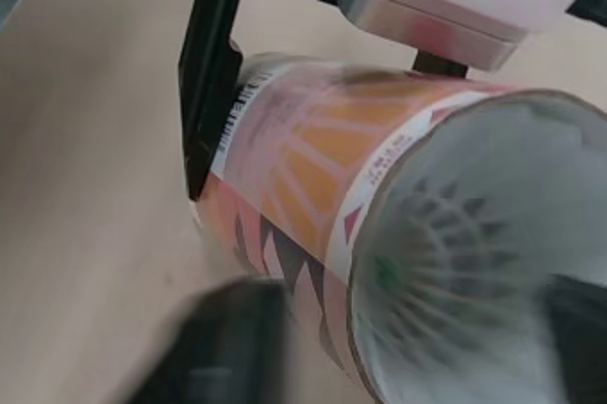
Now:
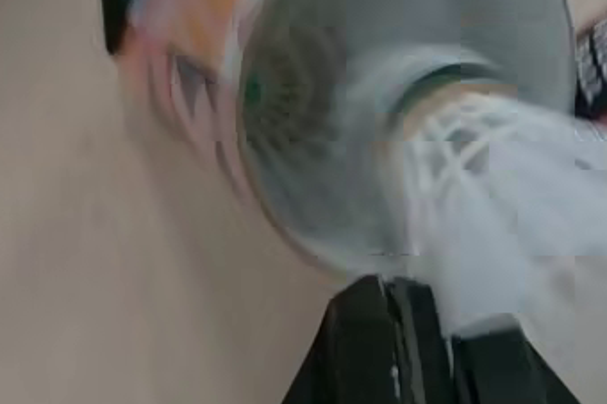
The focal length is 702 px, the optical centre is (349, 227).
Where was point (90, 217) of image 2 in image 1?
hidden
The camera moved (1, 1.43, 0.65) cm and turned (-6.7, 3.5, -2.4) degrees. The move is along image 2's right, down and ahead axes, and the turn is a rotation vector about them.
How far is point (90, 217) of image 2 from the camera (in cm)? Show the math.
Match in image 1: hidden, so can't triangulate
Estimated depth: about 20.7 cm
